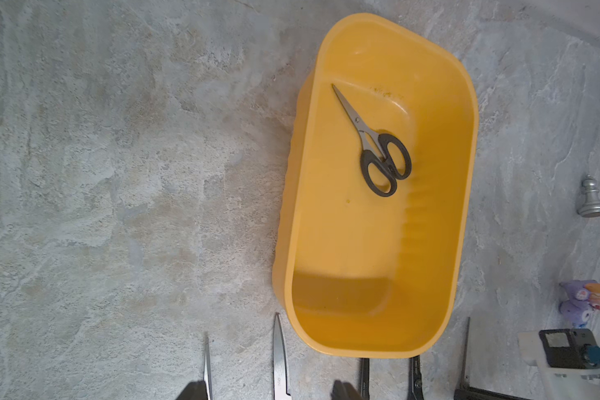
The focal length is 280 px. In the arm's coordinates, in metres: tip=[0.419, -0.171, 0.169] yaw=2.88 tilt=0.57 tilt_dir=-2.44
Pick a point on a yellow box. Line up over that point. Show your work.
Yellow box: at (368, 253)
Spot straight below the gripper: (213, 294)
Offset right in the image ≈ 0.157 m
Offset up in the image ≈ 0.029 m
Image right, in the arm's axes = (cos(yaw), sin(yaw)) = (cos(2.88), sin(2.88)) = (-0.966, 0.259)
Image up, in the arm's axes = (-sin(yaw), cos(yaw)) = (-0.259, -0.966)
Move = offset right * image right + offset up * image up = 0.157 * (-0.966, 0.259) + 0.029 * (-0.259, -0.966) = (-0.159, 0.013) m
Target = tip + move = (0.419, -0.171) + (-0.159, 0.013) = (0.260, -0.158) m
Length of the move = sqrt((-0.159)^2 + 0.013^2) = 0.160 m
Lined up to begin with (within 0.02 m)? 0.160 >= 0.02, so no
